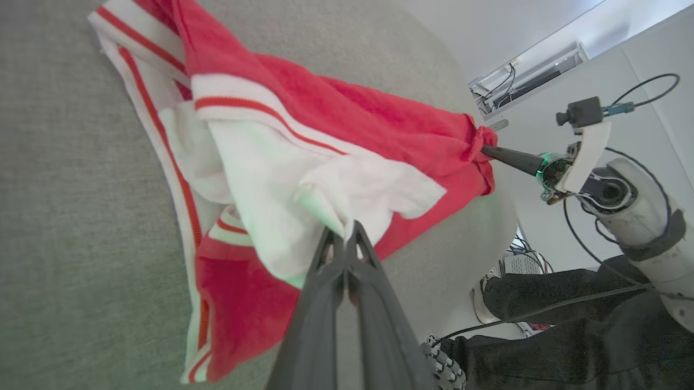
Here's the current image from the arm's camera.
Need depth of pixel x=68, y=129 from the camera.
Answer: Approximately 109 mm.
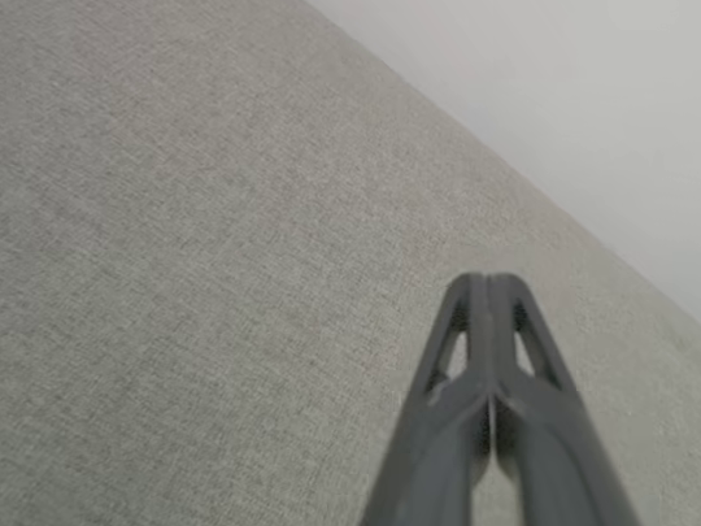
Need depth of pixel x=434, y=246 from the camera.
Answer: Approximately 328 mm.
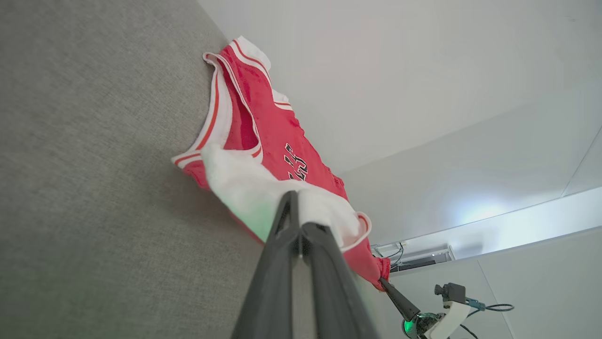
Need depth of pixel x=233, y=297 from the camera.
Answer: Approximately 176 mm.
